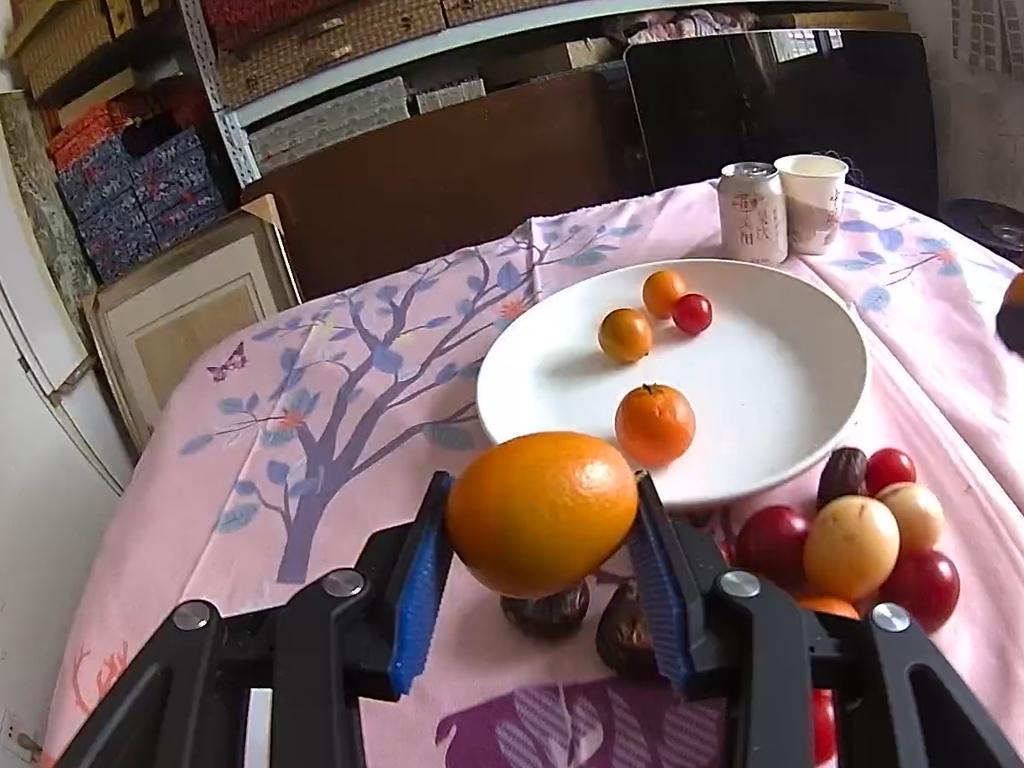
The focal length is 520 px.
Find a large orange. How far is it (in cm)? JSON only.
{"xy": [542, 512], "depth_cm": 9.3}
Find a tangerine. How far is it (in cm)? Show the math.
Location: (653, 423)
Endpoints: (635, 388), (674, 460)
Span in the image = sqrt((674 - 635)**2 + (460 - 388)**2) = 82 px
Physical span ~ 4.5 cm
Distance from the camera = focal length * physical span / span in the image = 520 * 4.5 / 82 = 28.5 cm
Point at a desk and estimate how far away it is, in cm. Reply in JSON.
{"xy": [435, 723], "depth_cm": 18.9}
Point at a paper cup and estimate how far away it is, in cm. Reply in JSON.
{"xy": [812, 200], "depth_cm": 40.8}
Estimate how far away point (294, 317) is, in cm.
57.9
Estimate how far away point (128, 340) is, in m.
1.028
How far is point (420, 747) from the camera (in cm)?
17.9
